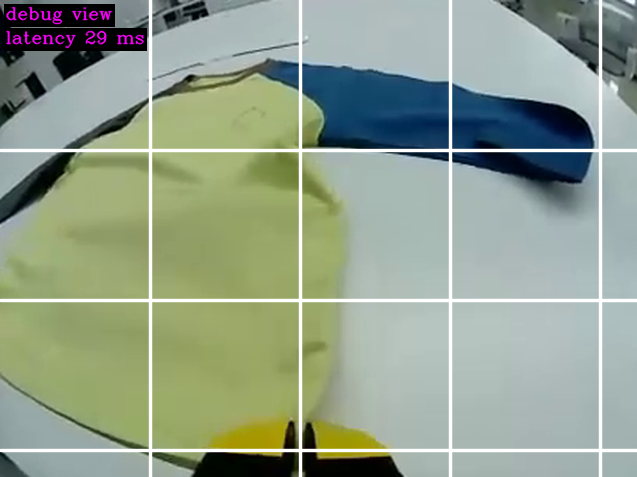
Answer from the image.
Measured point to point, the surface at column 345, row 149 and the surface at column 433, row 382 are 169 millimeters apart.
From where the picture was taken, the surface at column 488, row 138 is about 211 millimeters away.
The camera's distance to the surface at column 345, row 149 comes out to 235 millimeters.
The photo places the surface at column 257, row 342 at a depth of 143 millimeters.
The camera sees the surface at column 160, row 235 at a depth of 194 millimeters.
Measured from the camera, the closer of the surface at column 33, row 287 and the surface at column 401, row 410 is the surface at column 401, row 410.
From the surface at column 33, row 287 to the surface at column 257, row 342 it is 205 millimeters.
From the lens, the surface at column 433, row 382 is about 127 millimeters away.
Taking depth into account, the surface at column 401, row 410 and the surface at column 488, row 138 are 192 millimeters apart.
